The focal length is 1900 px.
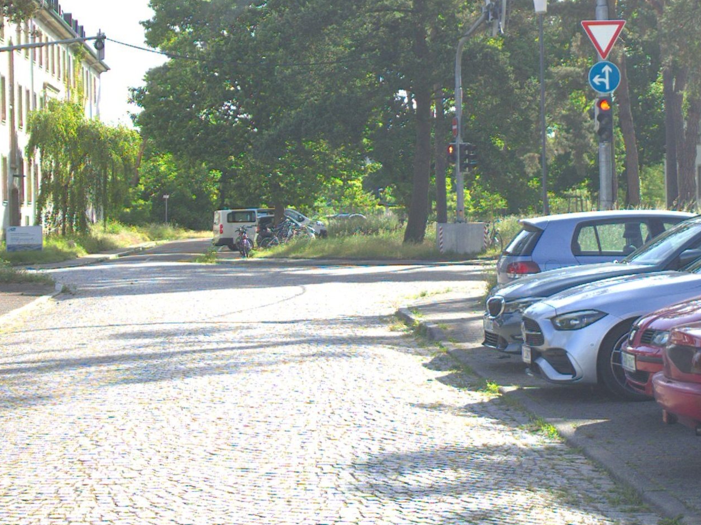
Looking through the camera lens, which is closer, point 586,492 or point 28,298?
point 586,492

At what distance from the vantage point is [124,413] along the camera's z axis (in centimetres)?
1415

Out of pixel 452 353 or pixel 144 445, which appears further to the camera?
pixel 452 353

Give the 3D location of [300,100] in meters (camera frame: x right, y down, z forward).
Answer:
(-1.97, -6.33, 74.58)

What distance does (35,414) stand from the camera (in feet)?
46.5

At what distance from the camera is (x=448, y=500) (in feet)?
33.1

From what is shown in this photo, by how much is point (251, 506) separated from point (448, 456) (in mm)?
2594

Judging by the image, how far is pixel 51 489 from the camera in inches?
410

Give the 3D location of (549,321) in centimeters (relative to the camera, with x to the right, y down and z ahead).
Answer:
(163, 48, 1563)

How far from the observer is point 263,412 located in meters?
14.2

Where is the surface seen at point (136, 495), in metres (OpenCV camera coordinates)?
(-1.14, 1.23, 10.09)

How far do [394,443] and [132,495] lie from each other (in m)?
2.75

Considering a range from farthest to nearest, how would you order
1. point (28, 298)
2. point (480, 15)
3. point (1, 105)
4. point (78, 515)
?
point (1, 105)
point (480, 15)
point (28, 298)
point (78, 515)

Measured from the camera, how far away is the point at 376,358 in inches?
779

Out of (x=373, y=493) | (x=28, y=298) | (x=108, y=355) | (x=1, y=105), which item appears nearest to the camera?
(x=373, y=493)

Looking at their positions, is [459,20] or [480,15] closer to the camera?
[480,15]

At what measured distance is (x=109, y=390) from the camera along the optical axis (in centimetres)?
1617

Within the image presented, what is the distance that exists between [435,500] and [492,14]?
160 feet

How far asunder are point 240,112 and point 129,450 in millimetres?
63538

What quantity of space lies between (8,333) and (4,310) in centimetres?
516

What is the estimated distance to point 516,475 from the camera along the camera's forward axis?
11.2m

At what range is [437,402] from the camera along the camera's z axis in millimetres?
15364

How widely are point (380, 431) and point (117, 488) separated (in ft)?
10.5
